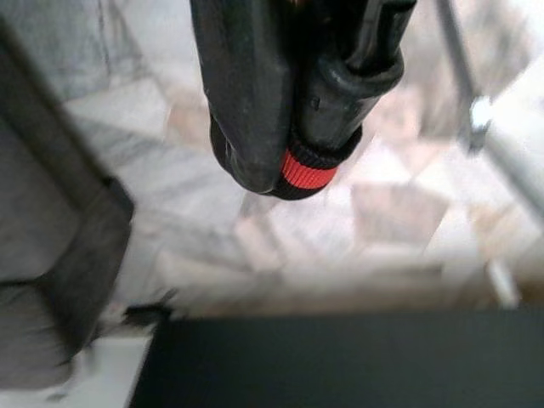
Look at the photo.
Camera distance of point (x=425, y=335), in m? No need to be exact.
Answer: About 0.85m.
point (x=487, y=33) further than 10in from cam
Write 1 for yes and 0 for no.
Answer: 1
